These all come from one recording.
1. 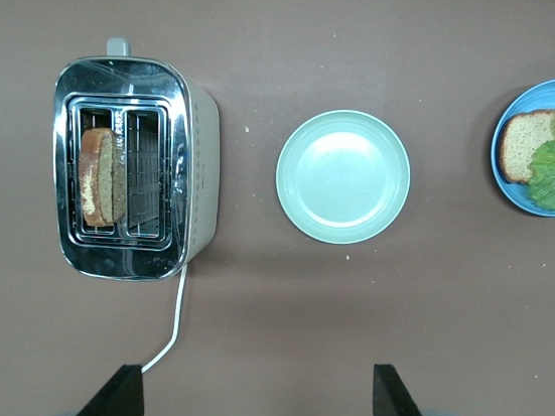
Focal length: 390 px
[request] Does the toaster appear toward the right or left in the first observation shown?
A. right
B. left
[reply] B.
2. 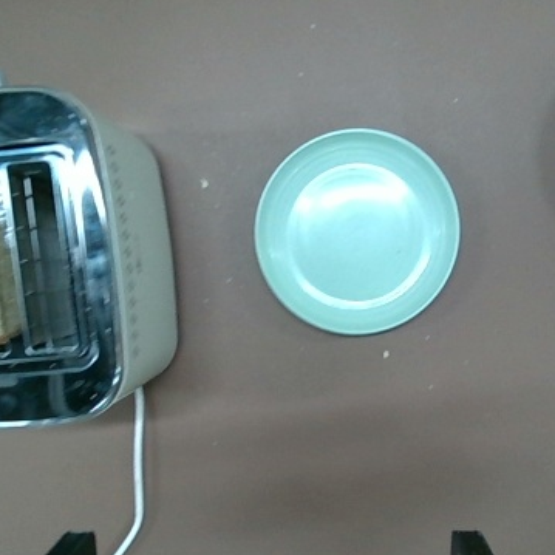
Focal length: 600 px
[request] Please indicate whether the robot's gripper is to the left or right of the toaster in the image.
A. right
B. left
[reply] A.
